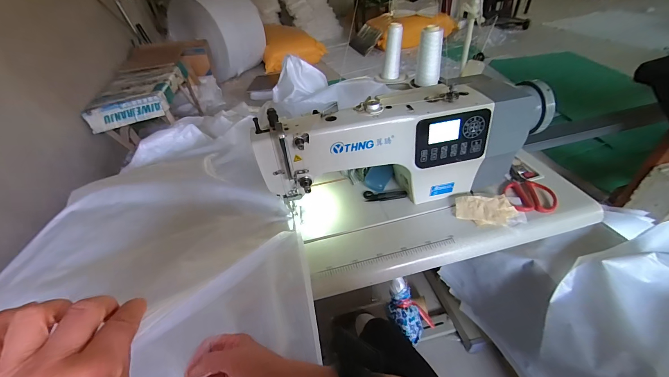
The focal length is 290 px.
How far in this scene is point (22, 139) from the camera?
1.526 m

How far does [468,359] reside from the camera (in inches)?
42.41

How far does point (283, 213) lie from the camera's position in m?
0.678

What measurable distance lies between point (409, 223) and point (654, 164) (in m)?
1.276

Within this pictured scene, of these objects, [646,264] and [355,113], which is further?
[646,264]

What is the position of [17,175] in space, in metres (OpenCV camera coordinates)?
(-1.622, -0.068, 1.471)

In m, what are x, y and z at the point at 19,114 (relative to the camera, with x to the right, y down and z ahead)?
(-1.665, -0.393, 1.519)

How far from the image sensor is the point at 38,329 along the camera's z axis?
0.188 metres

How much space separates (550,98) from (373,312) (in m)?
0.882

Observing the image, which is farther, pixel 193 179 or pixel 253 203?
pixel 193 179

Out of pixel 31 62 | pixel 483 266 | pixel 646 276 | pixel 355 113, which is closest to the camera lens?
pixel 355 113

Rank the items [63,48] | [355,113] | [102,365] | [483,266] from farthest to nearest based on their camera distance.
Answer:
[63,48]
[483,266]
[355,113]
[102,365]

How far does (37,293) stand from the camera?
53.1cm

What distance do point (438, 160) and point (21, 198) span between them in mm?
2036

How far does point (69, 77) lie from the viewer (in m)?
1.860

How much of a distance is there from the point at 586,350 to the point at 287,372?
0.658m

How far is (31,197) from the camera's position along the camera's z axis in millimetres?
1536

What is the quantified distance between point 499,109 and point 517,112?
35 millimetres

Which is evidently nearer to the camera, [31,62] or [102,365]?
[102,365]

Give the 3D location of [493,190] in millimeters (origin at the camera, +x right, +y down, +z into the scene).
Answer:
(379, 4, 686)

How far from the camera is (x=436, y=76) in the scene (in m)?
0.911

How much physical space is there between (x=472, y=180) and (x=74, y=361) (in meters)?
0.703

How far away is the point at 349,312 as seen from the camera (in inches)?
43.56
